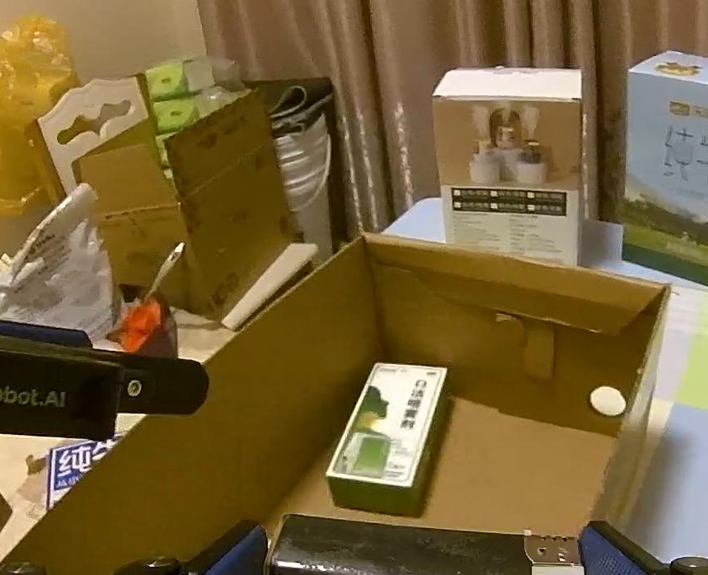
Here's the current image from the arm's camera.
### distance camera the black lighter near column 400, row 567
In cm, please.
It's 12.2 cm away.

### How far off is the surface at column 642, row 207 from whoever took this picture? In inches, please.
The depth is 21.6 in.

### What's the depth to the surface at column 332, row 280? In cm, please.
The depth is 41.4 cm.

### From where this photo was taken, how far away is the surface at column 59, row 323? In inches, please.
Somewhere near 42.4 in.

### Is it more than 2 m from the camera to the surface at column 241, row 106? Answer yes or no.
no

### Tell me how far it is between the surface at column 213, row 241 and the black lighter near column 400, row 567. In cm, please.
I'd say 116.9 cm.

